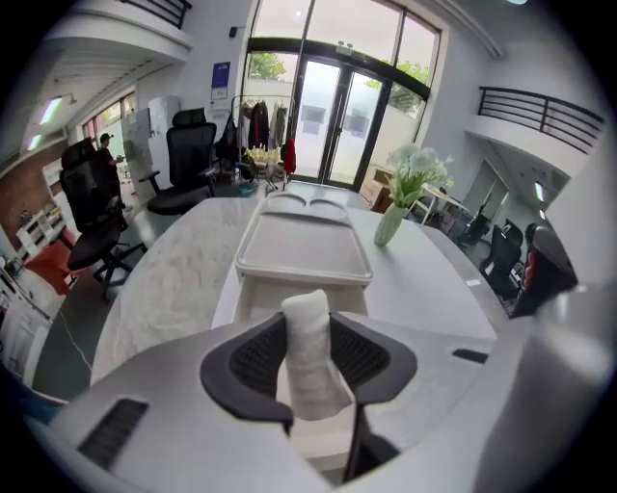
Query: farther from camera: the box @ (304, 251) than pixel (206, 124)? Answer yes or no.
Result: no
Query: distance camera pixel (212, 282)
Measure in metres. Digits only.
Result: 0.236
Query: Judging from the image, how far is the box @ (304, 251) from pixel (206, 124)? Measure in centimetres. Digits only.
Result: 154.1
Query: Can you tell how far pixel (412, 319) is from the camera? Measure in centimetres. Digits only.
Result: 23.9
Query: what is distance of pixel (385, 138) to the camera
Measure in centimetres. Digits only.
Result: 236.8
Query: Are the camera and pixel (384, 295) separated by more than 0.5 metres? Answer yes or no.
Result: no
